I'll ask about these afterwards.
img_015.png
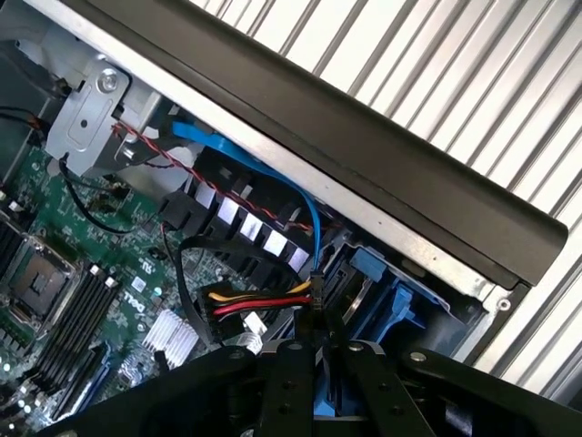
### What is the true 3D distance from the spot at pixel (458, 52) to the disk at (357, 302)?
0.258 m.

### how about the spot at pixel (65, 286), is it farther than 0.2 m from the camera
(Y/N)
Y.

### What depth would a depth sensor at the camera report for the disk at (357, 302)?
0.186 m.

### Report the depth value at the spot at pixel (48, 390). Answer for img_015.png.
0.370 m.

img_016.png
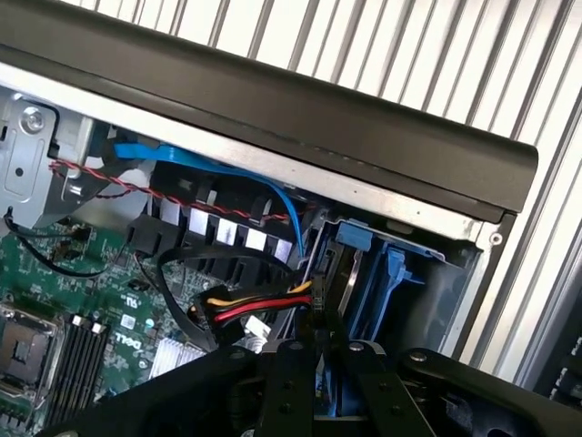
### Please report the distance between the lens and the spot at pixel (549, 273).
0.313 m.

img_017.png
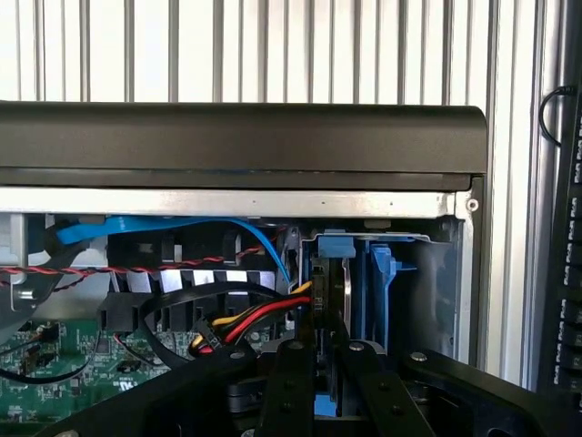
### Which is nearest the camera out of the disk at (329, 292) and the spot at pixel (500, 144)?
The disk at (329, 292).

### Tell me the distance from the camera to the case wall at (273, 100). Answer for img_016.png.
0.155 m.

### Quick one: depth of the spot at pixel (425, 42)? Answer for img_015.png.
0.320 m.

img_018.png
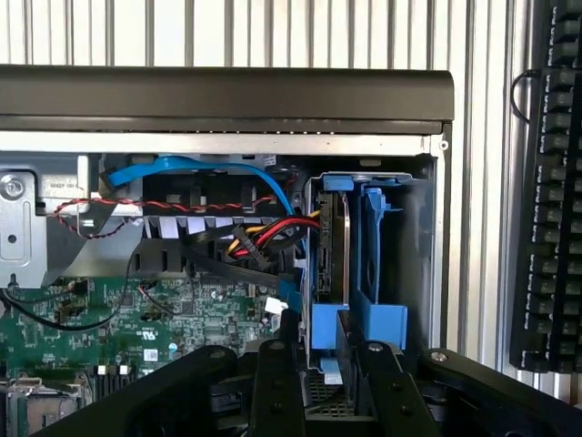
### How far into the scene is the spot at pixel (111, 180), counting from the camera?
0.216 m.

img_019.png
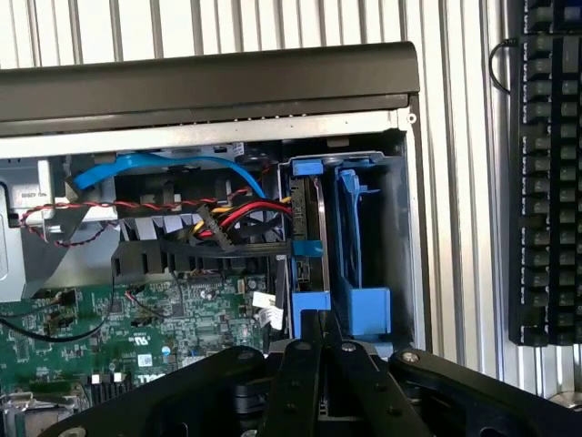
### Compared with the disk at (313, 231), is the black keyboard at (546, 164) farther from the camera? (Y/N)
Y.

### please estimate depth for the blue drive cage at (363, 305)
0.203 m.

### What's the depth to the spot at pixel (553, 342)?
0.337 m.

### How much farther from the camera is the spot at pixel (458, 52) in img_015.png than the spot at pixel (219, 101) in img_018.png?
0.127 m.

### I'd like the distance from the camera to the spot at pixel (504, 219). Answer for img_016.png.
0.148 m.

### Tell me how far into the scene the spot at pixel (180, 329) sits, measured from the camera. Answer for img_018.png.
0.348 m.

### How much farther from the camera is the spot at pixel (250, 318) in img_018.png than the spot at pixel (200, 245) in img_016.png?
0.103 m.

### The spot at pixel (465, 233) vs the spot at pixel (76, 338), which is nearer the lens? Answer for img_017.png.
The spot at pixel (465, 233).

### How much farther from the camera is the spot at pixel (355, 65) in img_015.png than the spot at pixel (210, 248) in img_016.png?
0.092 m.

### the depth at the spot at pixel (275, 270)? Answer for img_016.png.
0.242 m.

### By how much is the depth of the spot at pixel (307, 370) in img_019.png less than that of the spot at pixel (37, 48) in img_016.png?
0.075 m.

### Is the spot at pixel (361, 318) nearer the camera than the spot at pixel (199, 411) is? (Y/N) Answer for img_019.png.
N.

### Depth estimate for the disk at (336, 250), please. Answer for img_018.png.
0.212 m.

